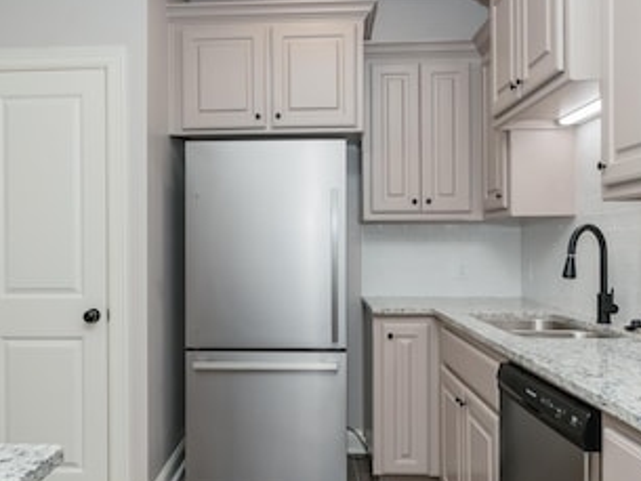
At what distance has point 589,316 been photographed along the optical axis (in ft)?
8.95

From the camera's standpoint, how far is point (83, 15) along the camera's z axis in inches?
110

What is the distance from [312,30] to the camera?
10.4ft

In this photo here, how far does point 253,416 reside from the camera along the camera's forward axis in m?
2.95

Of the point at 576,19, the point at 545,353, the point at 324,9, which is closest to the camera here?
the point at 545,353

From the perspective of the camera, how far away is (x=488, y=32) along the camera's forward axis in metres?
3.15

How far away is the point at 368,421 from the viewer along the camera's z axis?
3.58 metres

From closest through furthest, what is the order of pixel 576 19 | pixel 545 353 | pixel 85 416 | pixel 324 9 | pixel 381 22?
pixel 545 353 < pixel 576 19 < pixel 85 416 < pixel 324 9 < pixel 381 22

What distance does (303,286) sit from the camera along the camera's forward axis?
2989 millimetres

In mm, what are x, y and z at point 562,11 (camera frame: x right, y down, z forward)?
(816, -768, 2152)

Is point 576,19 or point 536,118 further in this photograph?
point 536,118

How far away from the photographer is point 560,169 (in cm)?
301

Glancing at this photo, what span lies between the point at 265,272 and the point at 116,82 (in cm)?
111

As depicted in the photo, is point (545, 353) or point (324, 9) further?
point (324, 9)

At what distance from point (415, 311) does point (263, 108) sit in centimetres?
129

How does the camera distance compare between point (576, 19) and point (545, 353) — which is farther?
point (576, 19)

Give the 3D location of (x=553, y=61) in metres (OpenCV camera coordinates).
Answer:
(0.81, -0.61, 2.20)

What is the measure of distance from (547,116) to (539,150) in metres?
0.26

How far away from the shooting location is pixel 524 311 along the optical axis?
2.95 metres

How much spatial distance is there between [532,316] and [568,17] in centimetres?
132

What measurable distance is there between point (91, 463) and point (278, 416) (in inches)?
35.3

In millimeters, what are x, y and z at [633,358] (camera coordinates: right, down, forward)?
(891, 342, 1738)

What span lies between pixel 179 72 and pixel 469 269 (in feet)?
6.54
